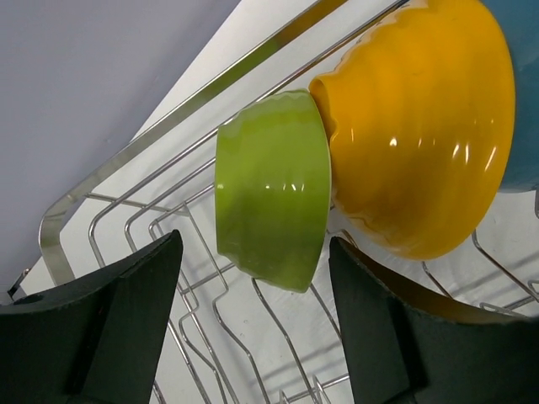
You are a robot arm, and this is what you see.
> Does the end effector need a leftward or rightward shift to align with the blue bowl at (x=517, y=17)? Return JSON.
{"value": "right"}
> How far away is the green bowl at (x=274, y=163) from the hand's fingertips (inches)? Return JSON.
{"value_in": 1.5}
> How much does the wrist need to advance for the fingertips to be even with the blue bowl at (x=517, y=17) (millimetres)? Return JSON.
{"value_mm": 40}
